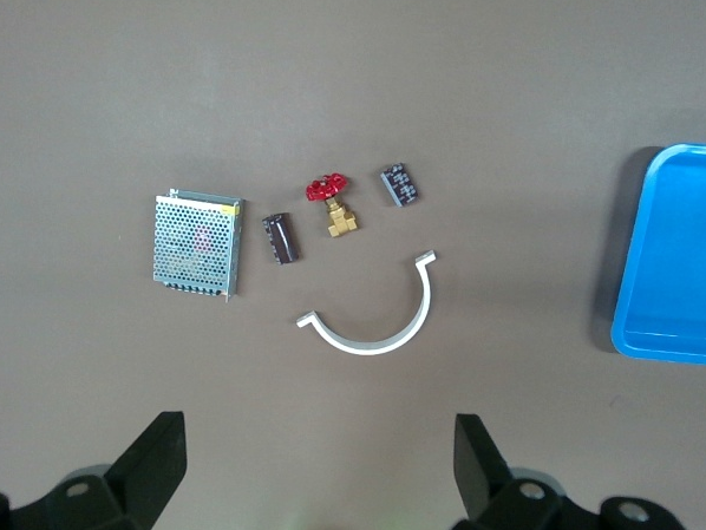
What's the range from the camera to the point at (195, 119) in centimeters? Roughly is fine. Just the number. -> 57
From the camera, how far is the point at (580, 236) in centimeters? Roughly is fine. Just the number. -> 58
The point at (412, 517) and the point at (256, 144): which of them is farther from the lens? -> point at (412, 517)
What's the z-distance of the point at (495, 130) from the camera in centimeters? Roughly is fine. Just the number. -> 55
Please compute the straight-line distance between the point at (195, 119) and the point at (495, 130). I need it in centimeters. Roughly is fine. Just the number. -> 37
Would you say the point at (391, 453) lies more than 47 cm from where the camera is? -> Yes.
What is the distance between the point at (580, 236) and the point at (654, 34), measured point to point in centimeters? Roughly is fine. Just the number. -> 24
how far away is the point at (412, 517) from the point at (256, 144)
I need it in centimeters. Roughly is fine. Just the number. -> 58
